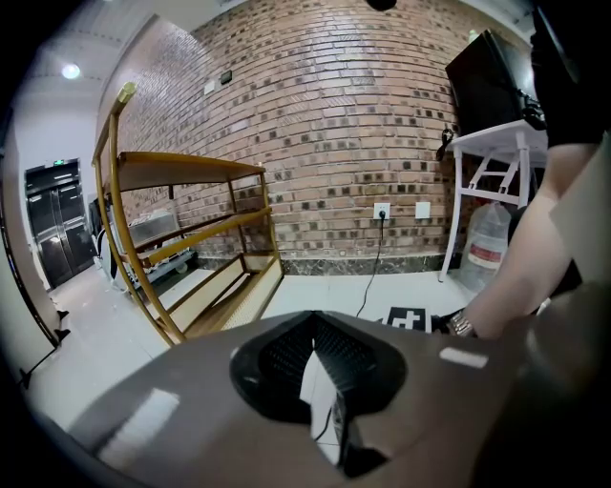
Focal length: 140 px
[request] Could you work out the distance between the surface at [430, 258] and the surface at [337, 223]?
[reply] Just about 62.0 centimetres.
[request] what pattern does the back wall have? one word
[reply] Brick
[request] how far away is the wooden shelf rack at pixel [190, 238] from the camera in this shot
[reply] Estimated at 31.3 centimetres.
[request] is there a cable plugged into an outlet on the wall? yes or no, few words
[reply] Yes, a black cable.
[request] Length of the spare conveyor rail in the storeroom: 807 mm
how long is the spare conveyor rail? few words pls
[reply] 807 mm
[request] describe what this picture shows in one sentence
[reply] A fisheye view from a gripper over a dark surface, with a wood-and-yellow-frame rack, a patterned wall, a white stand holding a black screen, and a person's arm on the right.
